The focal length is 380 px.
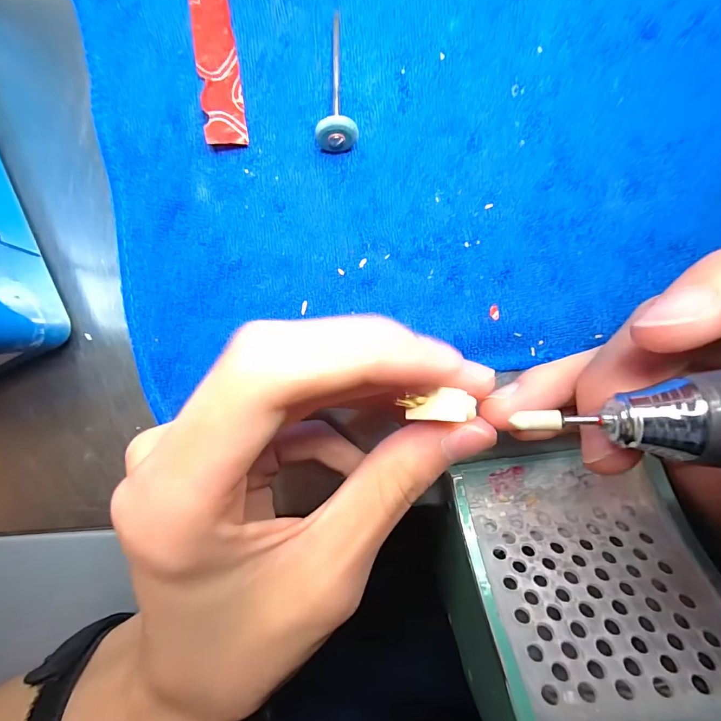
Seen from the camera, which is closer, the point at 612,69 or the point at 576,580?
the point at 576,580

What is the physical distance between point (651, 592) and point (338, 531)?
0.347ft

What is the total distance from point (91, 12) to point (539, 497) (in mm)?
251

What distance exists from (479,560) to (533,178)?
140 mm

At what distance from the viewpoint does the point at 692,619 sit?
0.393 ft

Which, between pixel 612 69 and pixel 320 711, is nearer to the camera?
pixel 612 69

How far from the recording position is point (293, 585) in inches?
3.80

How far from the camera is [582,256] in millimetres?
153

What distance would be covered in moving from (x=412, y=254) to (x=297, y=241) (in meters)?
0.045

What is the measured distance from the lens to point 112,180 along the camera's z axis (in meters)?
0.145

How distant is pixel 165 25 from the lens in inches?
5.75

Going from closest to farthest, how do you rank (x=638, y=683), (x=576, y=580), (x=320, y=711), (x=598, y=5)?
1. (x=638, y=683)
2. (x=576, y=580)
3. (x=598, y=5)
4. (x=320, y=711)

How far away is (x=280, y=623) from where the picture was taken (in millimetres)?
95

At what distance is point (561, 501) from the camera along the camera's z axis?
0.148m

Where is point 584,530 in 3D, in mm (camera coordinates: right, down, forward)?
(80, 63, 141)

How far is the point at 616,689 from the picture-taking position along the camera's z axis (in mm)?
108

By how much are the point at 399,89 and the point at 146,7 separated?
0.328ft

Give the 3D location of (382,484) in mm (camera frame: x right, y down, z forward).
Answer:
(6, 35, 104)

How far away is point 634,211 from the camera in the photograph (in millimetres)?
152

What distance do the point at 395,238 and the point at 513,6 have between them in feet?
0.289

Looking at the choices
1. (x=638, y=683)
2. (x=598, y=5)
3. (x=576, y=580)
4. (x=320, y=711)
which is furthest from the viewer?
(x=320, y=711)

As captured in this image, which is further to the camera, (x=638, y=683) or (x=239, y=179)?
(x=239, y=179)

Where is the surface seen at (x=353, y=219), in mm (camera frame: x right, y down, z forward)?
(-4, -53, 150)
